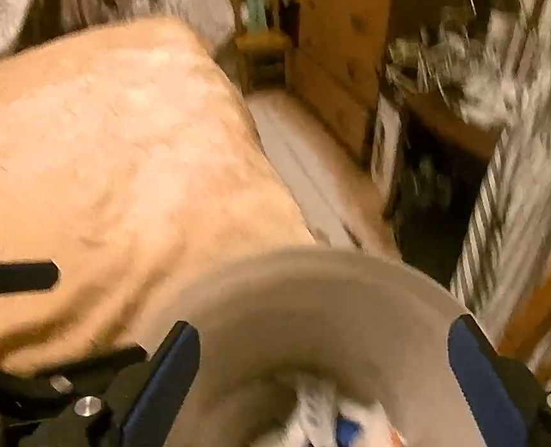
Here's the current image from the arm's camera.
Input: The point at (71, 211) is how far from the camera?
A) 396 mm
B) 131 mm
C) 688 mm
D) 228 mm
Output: A
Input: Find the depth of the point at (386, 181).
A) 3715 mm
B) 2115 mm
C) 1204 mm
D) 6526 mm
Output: C
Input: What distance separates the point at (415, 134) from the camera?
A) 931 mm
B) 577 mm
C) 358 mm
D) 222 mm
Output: A
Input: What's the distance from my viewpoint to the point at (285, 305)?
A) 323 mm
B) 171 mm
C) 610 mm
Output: A
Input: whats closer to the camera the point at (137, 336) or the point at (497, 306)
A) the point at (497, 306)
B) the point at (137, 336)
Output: B
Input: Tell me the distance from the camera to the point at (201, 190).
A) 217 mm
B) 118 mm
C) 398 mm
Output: C
